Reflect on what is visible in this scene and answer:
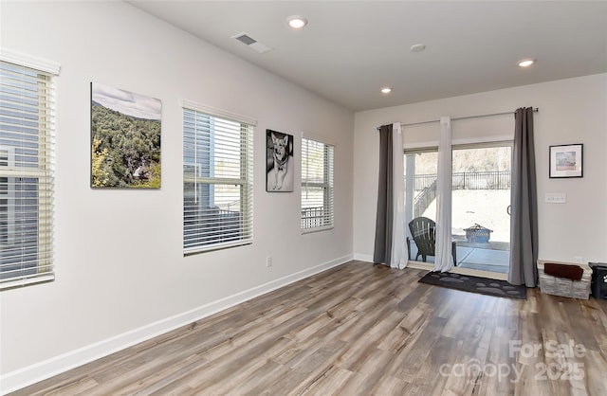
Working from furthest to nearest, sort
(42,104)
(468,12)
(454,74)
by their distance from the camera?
1. (454,74)
2. (468,12)
3. (42,104)

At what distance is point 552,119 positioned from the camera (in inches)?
168

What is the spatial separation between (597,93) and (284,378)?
503 centimetres

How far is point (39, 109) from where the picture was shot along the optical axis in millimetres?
2135

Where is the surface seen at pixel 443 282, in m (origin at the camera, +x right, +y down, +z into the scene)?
(1.96, 1.19, 4.42)

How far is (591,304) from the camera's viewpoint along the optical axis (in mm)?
3557

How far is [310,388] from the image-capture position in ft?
6.68

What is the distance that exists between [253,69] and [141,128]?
1633mm

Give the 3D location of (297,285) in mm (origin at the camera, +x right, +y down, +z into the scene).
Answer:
(-83, 1187, 4258)

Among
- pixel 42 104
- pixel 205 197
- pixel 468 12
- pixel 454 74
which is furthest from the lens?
pixel 454 74

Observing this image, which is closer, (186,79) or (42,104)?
(42,104)

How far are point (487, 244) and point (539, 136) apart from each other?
1702 mm

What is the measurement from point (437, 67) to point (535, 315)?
2.94 m

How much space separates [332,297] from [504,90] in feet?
12.7

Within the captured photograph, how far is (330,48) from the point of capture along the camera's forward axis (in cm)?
331

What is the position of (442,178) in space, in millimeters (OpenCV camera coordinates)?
(2197, -307, 4977)

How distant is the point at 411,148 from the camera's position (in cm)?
538

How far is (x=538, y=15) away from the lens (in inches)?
105

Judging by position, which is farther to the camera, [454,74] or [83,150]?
[454,74]

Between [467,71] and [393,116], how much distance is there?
169 cm

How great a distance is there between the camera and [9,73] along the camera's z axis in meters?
2.01

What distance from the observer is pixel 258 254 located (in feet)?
12.6

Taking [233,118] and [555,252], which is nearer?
[233,118]
